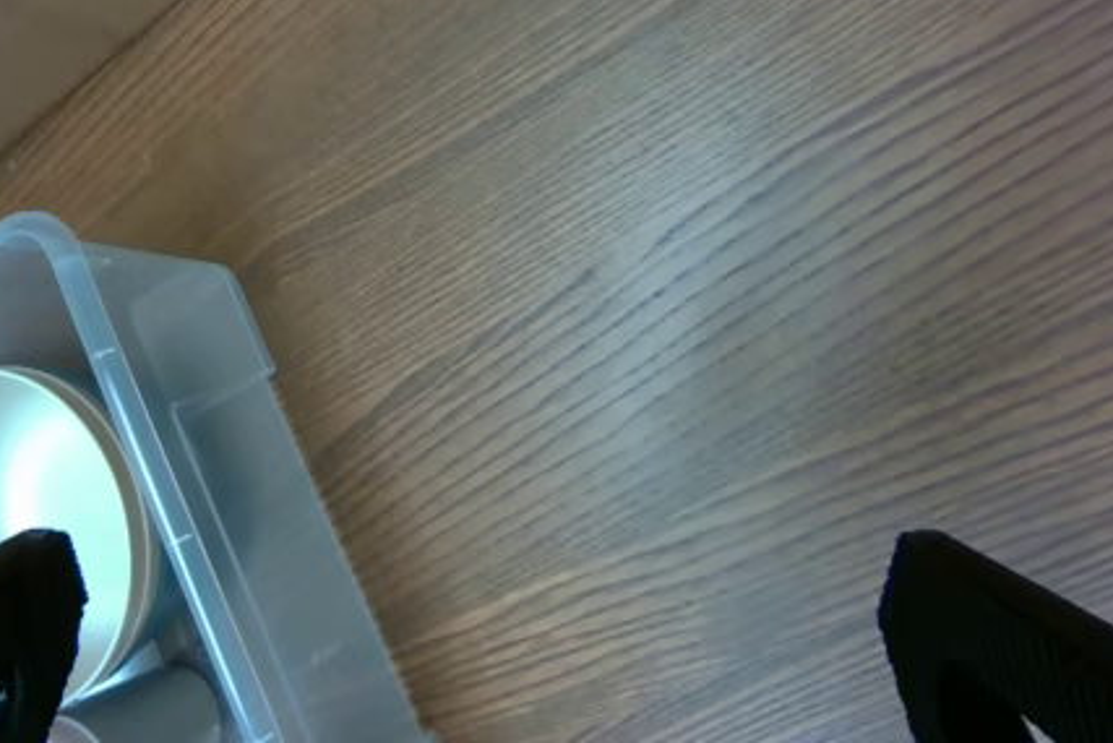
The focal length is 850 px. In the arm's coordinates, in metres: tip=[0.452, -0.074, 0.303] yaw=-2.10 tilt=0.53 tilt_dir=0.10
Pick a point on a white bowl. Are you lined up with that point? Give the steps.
White bowl: pixel (3, 465)
Spot straight below the gripper: (692, 343)
Error right in the image ≈ -0.346 m
Error up in the image ≈ -0.074 m
Image right, in the arm's axes = (cos(yaw), sin(yaw)) = (cos(-2.10), sin(-2.10)) = (-0.505, -0.863)
Image up, in the arm's axes = (-sin(yaw), cos(yaw)) = (0.863, -0.505)
Move = error right × image right + error up × image up = -0.346 × (-0.505, -0.863) + (-0.074) × (0.863, -0.505) = (0.111, 0.336) m
New position = tip + move = (0.452, -0.074) + (0.111, 0.336) = (0.563, 0.262) m
Distance to move = √(0.111² + 0.336²) = 0.354 m
Lined up (within 0.02 m)? 0.354 ≥ 0.02, so no
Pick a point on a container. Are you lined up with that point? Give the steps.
Container: pixel (121, 316)
Spot straight below the gripper: (692, 343)
Error right in the image ≈ -0.222 m
Error up in the image ≈ 0.011 m
Image right, in the arm's axes = (cos(yaw), sin(yaw)) = (cos(-2.10), sin(-2.10)) = (-0.505, -0.863)
Image up, in the arm's axes = (-sin(yaw), cos(yaw)) = (0.863, -0.505)
Move = error right × image right + error up × image up = -0.222 × (-0.505, -0.863) + 0.011 × (0.863, -0.505) = (0.122, 0.186) m
New position = tip + move = (0.452, -0.074) + (0.122, 0.186) = (0.574, 0.112) m
Distance to move = √(0.122² + 0.186²) = 0.222 m
Lined up (within 0.02 m)? 0.222 ≥ 0.02, so no
